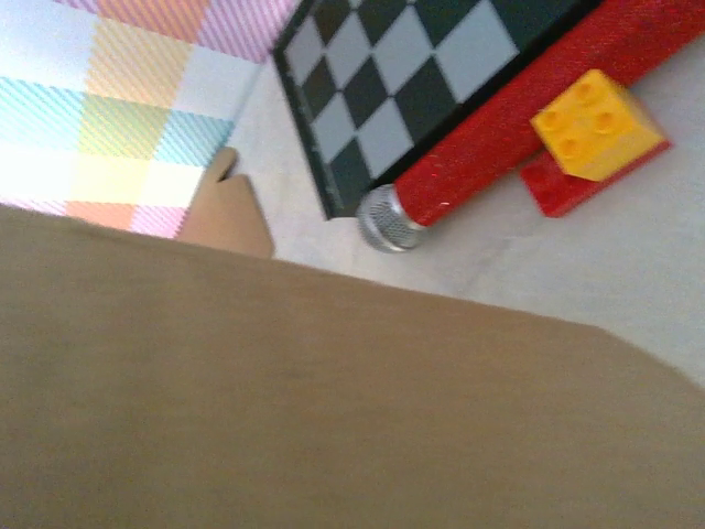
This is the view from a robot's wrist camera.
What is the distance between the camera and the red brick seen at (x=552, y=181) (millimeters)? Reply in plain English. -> Seen from the camera, the red brick seen at (x=552, y=181) lies at a depth of 233 mm.
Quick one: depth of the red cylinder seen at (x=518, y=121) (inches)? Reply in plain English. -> The red cylinder seen at (x=518, y=121) sits 8.8 in from the camera.
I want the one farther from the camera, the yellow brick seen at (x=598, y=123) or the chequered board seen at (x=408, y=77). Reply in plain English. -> When the yellow brick seen at (x=598, y=123) and the chequered board seen at (x=408, y=77) are compared by camera distance, the farther is the chequered board.
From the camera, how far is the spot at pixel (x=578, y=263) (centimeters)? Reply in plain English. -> The distance between the lens and the spot at pixel (x=578, y=263) is 24.3 cm.
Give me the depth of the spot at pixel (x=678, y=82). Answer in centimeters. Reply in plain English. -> The distance between the lens and the spot at pixel (x=678, y=82) is 20.5 cm.
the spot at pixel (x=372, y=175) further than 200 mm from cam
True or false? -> True
